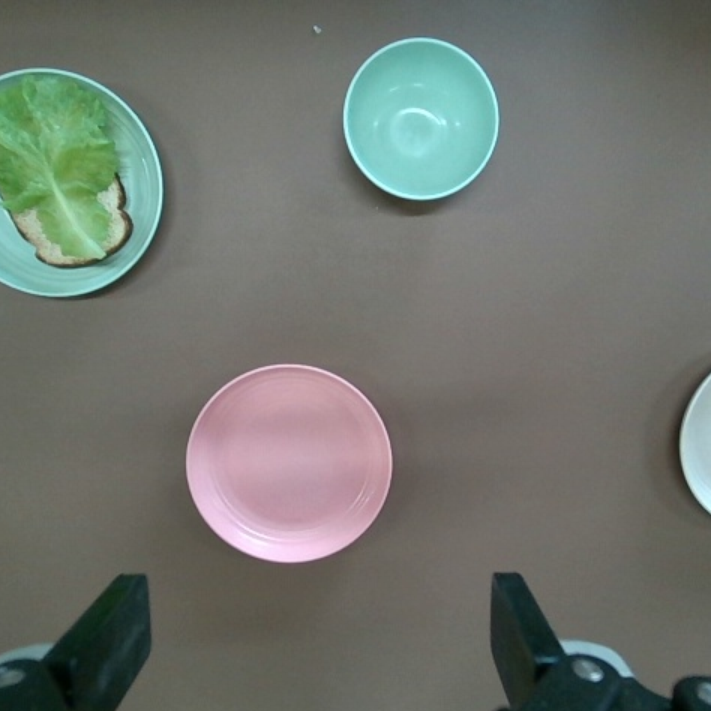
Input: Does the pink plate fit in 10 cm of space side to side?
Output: Nope.
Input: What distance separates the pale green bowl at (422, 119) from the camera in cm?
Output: Around 53.7 cm.
